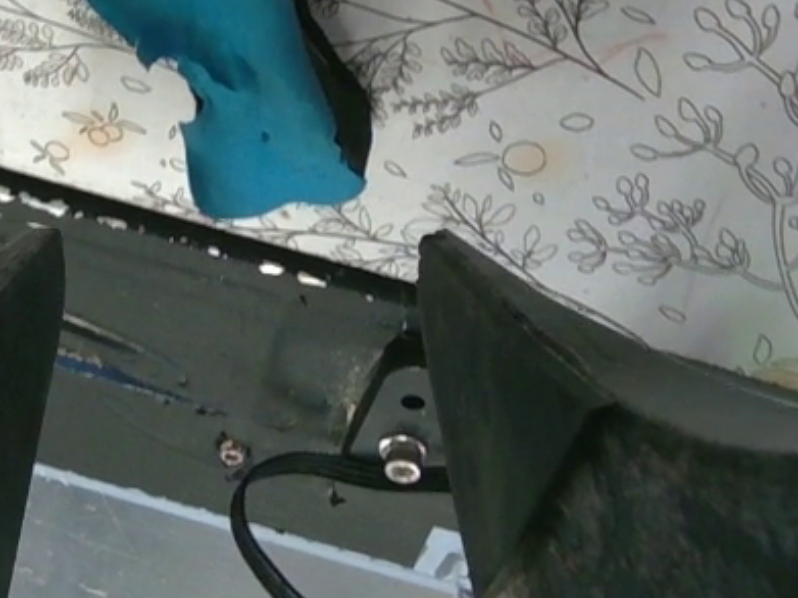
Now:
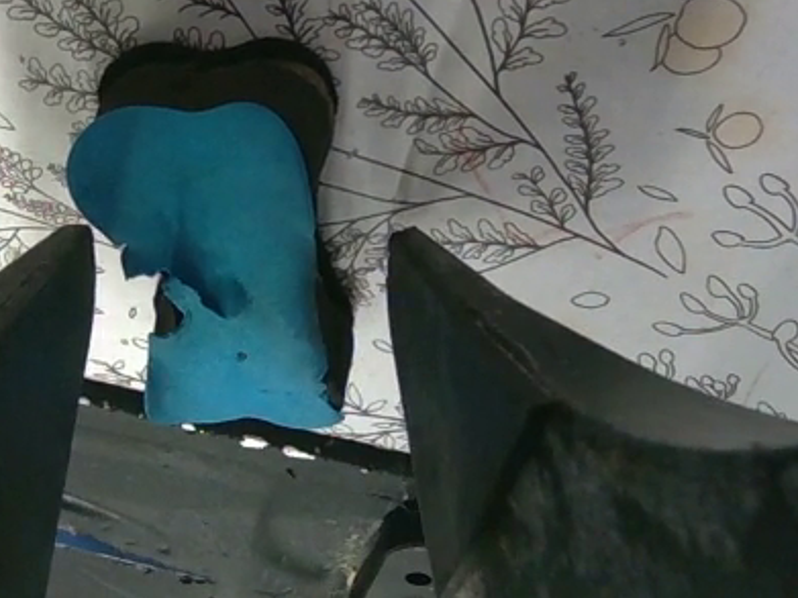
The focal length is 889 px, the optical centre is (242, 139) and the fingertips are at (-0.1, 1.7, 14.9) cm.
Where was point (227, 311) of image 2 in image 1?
[236, 84]
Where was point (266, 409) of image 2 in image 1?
[297, 189]
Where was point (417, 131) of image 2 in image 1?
out of view
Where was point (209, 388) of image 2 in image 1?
[244, 176]
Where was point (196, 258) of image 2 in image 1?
[200, 37]
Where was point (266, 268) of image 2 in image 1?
[262, 37]
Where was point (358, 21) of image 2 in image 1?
out of view
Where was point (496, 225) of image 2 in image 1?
[498, 45]
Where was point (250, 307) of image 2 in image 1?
[255, 79]
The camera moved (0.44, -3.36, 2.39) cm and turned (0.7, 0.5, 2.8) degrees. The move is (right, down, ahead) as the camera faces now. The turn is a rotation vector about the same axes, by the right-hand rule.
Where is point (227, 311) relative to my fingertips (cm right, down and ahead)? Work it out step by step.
Match in image 1: (236, 84)
Lens distortion: small
Without the rotation = (236, 84) rotated by (-0.7, -0.5, -2.8) degrees = (226, 95)
Shift in y = 95 - 311 = -216 px
Pixels from centre = 95 - 139 = -44 px
Depth = (focal length × move down - pixels from centre × move ahead) / shift = (889 × (-3.36) - (-44) × 2.39) / (-216) = (-2987.04 - (-105.16)) / (-216) = -2881.88 / (-216) = 13.3 cm
Right of the camera = (x - centre x) × depth / focal length = (227 - 242) × 13.3 / 889 = -0.2 cm
Down from the camera = (y - centre y) × depth / focal length = (311 - 139) × 13.3 / 889 = 2.6 cm
Offset = (right, down, depth) - fingertips = (-0.2, 2.6, 13.3) - (-0.1, 1.7, 14.9) = (-0.1, 0.9, -1.6) cm
Would the fingertips close on that exact spot? yes
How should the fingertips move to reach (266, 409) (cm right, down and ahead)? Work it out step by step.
Match in image 1: (297, 189)
Lens distortion: small
Without the rotation = (297, 189) rotated by (-0.7, -0.5, -2.8) degrees = (292, 197)
Shift in y = 197 - 409 = -212 px
Pixels from centre = 197 - 139 = 58 px
Depth = (focal length × move down - pixels from centre × move ahead) / shift = (889 × (-3.36) - 58 × 2.39) / (-212) = (-2987.04 - 138.62) / (-212) = -3125.66 / (-212) = 14.7 cm
Right of the camera = (x - centre x) × depth / focal length = (266 - 242) × 14.7 / 889 = 0.4 cm
Down from the camera = (y - centre y) × depth / focal length = (409 - 139) × 14.7 / 889 = 4.5 cm
Offset = (right, down, depth) - fingertips = (0.4, 4.5, 14.7) - (-0.1, 1.7, 14.9) = (0.5, 2.8, -0.2) cm
Would the fingertips close on that exact spot? maybe
